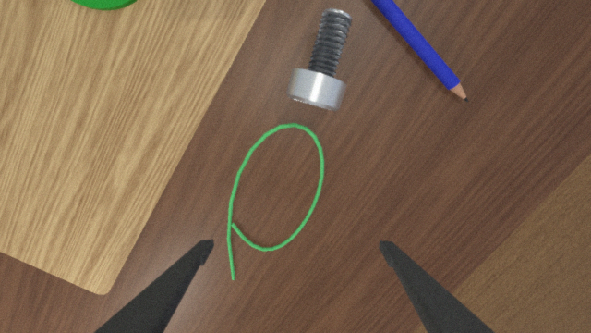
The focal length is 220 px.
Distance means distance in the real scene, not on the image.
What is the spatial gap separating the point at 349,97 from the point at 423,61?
0.059 meters

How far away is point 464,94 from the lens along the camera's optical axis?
16.4cm

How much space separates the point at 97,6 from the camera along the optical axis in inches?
5.75

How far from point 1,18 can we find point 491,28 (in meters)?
0.343

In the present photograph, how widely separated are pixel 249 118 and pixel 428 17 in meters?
0.148

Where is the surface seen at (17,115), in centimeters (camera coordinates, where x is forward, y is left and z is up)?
(16.9, 21.4, 3.9)

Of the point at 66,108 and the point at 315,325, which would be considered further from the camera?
the point at 315,325

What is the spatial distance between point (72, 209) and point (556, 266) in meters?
1.941

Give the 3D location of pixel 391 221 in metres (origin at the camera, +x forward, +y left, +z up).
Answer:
(0.200, -0.088, -0.050)

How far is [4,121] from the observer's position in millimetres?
170

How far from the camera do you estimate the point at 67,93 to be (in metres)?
0.165

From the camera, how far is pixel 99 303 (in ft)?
0.728

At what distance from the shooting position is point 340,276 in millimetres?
216

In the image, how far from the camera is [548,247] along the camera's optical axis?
3.746ft

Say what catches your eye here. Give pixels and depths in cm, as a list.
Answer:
- bolt (323,63): 13.8 cm
- pen (420,45): 15.2 cm

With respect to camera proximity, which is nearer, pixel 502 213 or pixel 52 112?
pixel 52 112

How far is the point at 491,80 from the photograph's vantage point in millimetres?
167

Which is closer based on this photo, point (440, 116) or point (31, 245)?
point (440, 116)
